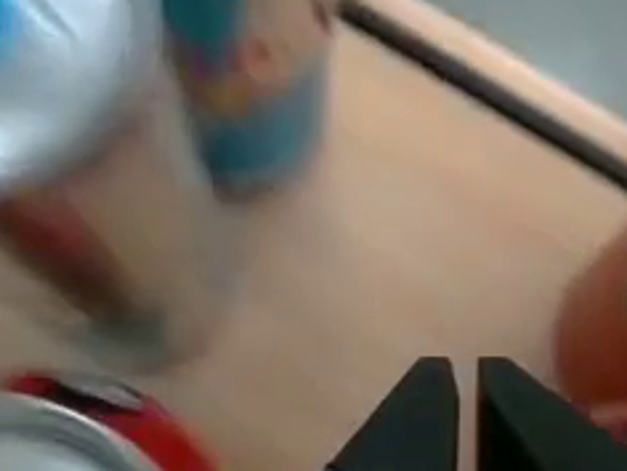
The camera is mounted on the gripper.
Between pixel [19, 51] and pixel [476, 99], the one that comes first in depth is pixel [19, 51].
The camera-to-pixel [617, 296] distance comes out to 18.0 centimetres.
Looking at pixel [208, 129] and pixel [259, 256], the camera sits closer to pixel [208, 129].
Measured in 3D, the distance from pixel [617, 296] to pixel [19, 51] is 12.7 centimetres.
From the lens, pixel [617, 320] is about 18.0 centimetres away.
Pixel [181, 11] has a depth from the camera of 15.7 centimetres.
